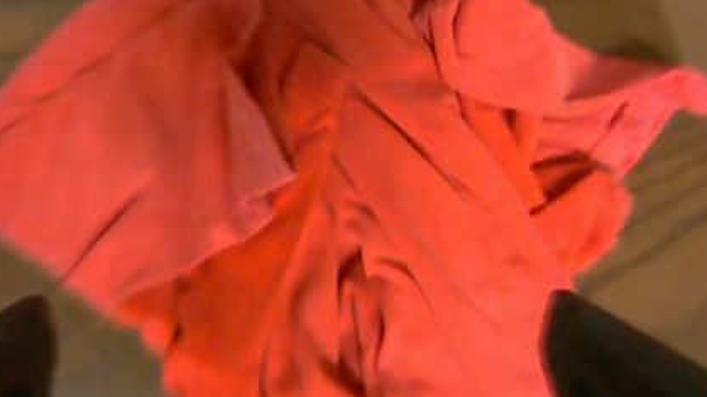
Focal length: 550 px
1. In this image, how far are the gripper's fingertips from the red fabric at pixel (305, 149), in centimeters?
14.0 centimetres.
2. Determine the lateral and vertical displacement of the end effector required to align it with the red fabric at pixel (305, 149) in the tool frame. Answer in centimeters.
Right: 0.4 centimetres / down: 2.9 centimetres.
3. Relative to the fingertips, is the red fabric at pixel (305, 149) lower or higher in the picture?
Higher.
